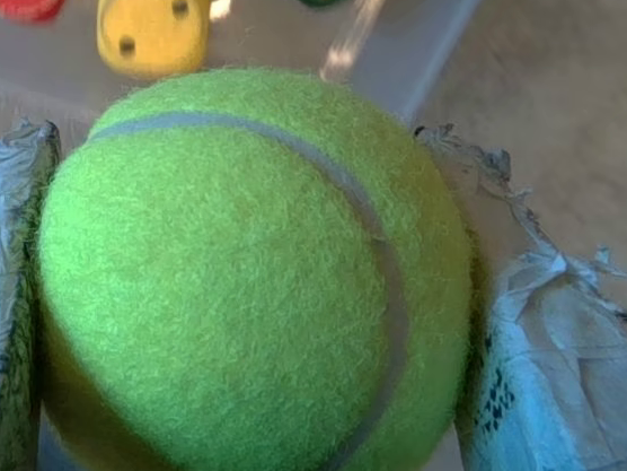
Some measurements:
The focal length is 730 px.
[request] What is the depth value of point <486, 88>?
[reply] 411 mm.
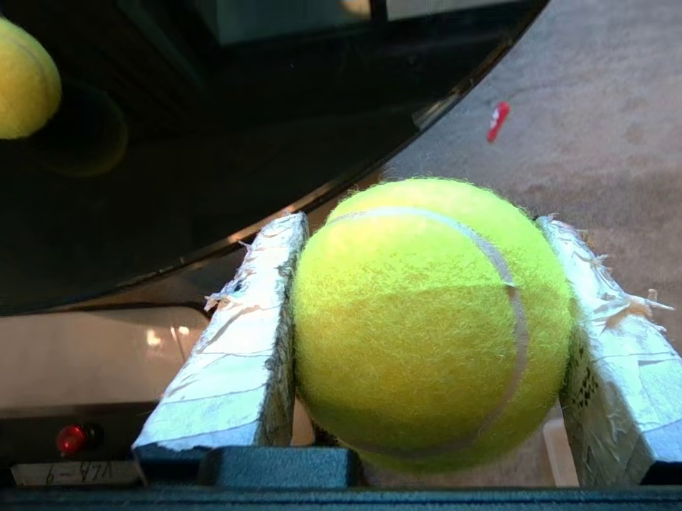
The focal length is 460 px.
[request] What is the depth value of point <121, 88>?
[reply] 299 mm.
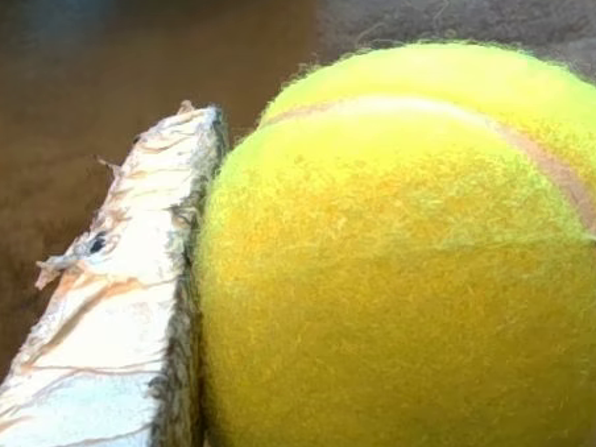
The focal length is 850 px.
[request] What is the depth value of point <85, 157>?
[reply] 822 mm.
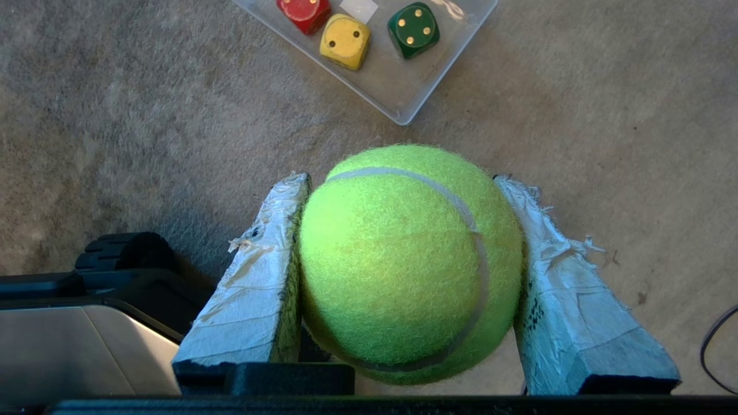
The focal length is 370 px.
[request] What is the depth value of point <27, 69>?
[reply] 496 mm.
